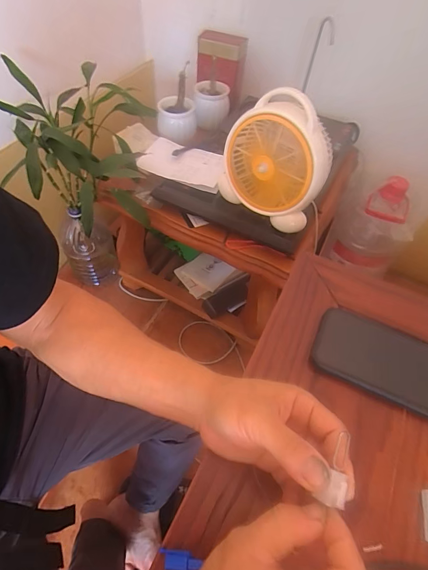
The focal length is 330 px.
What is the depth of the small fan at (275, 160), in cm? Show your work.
Opposite edges: (305, 94), (251, 211)
True size ≈ 26.1 cm
Size in the image = √((305 − 251)² + (211 − 94)²) = 129 px
Distance from the camera = focal length × true size / size in the image = 330 × 26.1 / 129 = 66.8 cm
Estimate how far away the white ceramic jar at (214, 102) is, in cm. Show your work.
Opposite edges: (208, 80), (208, 130)
True size ≈ 15.0 cm
Size in the image = 130 − 80 = 50 px
Distance from the camera = focal length × true size / size in the image = 330 × 15.0 / 50 = 99.0 cm
